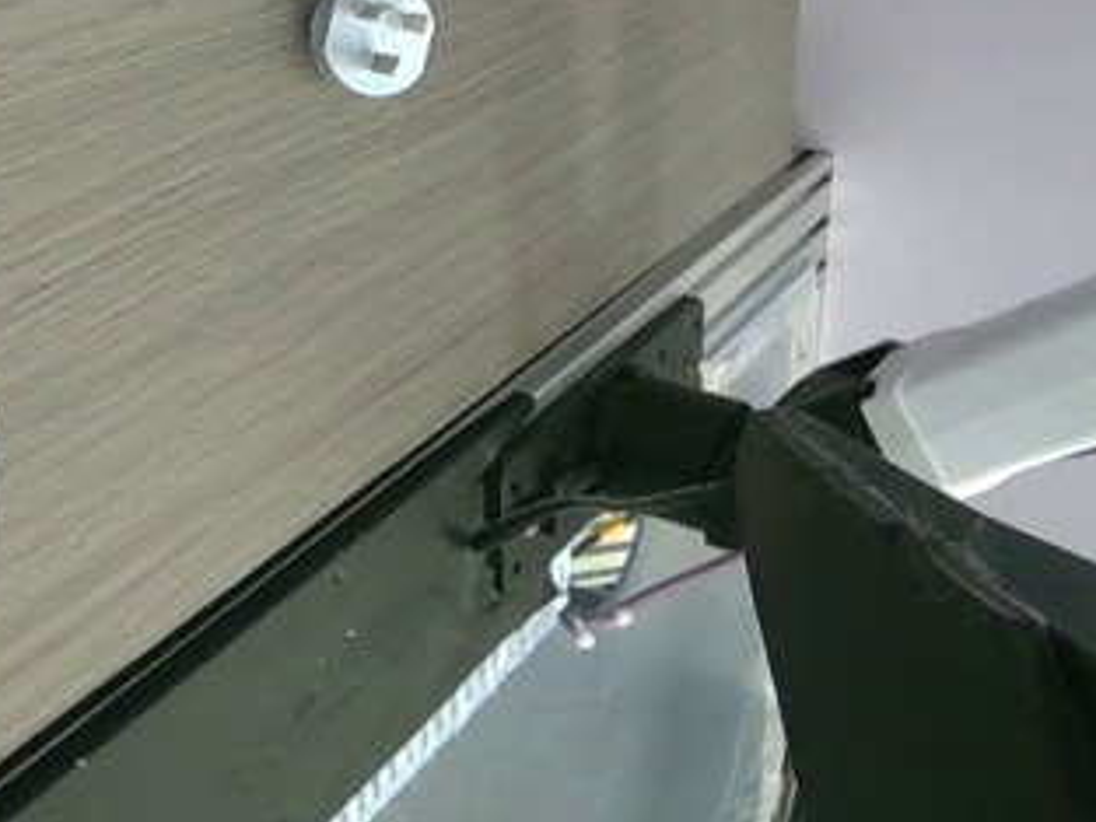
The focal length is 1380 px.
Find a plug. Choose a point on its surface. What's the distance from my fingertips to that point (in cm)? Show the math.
Where the fingertips would meet: pixel (371, 414), depth ≈ 14.9 cm
Plug: pixel (372, 29), depth ≈ 41.6 cm
Ahead = object depth - fingertip depth = 41.6 - 14.9 = 26.7 cm
Right of the fingertips ≈ -0.6 cm
Down from the fingertips ≈ -8.3 cm
Straight-line distance = √(ahead² + right² + down²) = √(26.7² + (-0.6)² + (-8.3)²) = 28.0 cm
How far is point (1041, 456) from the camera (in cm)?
50.6
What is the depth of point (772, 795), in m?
1.039
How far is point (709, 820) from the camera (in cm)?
91.5
